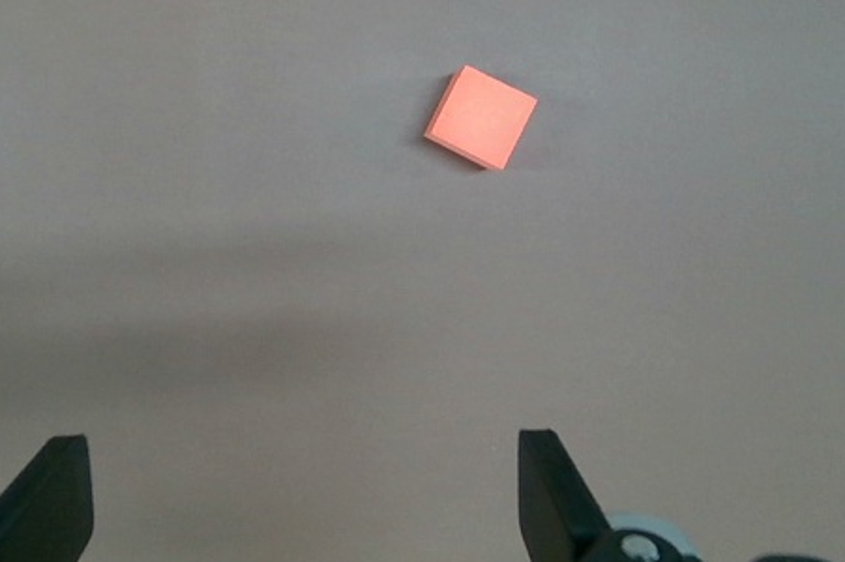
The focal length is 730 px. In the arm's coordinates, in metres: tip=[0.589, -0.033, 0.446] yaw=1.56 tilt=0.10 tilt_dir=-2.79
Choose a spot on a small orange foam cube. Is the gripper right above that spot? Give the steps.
Small orange foam cube: at (480, 120)
Spot straight below the gripper: (354, 239)
Error right in the image ≈ 0.098 m
Error up in the image ≈ 0.096 m
Image right, in the arm's axes = (cos(yaw), sin(yaw)) = (cos(1.56), sin(1.56)) = (0.011, 1.000)
Image up, in the arm's axes = (-sin(yaw), cos(yaw)) = (-1.000, 0.011)
Move = error right × image right + error up × image up = 0.098 × (0.011, 1.000) + 0.096 × (-1.000, 0.011) = (-0.095, 0.099) m
New position = tip + move = (0.589, -0.033) + (-0.095, 0.099) = (0.494, 0.066) m
Length of the move = √((-0.095)² + 0.099²) = 0.137 m
Lined up (within 0.02 m)? 0.137 ≥ 0.02, so no
